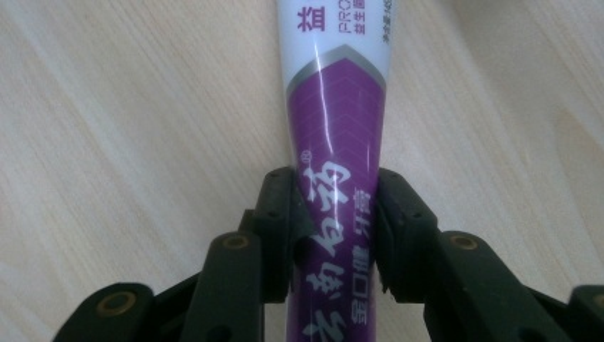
Pick the nearer of pixel x=134, y=97 and the purple-and-white toothpaste tube at x=335, y=121. Tell me briefly.

The nearer one is the purple-and-white toothpaste tube at x=335, y=121.

Tell me the distance from the viewpoint to pixel x=457, y=248. Use centimetres. Tell me briefly.

Close to 6.5 centimeters.

pixel x=294, y=270 vs pixel x=184, y=26, which is further away
Tell me briefly.

Pixel x=184, y=26, it's more distant.

I want to know how far pixel x=173, y=200 is from the camera. Use centimetres. Tell me briefly.

Approximately 11.3 centimeters.

For this image, determine the depth of pixel x=495, y=77. Use centimetres. Tell me briefly.

Somewhere near 11.5 centimeters.

What's the camera depth reading for pixel x=564, y=24? Use centimetres. Tell me briefly.

Estimated at 11.5 centimeters.

Distance between pixel x=294, y=270 and the purple-and-white toothpaste tube at x=335, y=121 please
Use centimetres. Tell me briefly.

Around 4.0 centimeters.

What's the distance between pixel x=564, y=24 and pixel x=134, y=97? Use centimetres. Tell me briefly.

Looks like 16.1 centimeters.

